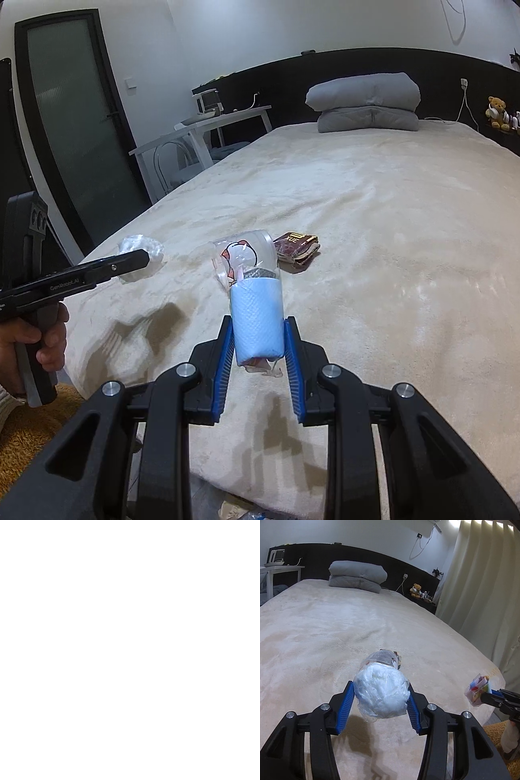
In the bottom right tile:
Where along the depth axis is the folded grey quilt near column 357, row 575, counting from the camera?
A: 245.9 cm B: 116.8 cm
B: 116.8 cm

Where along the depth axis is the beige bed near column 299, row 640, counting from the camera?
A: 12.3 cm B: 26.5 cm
B: 26.5 cm

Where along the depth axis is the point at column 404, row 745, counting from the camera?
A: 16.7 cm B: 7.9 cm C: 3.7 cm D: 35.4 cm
A: 16.7 cm

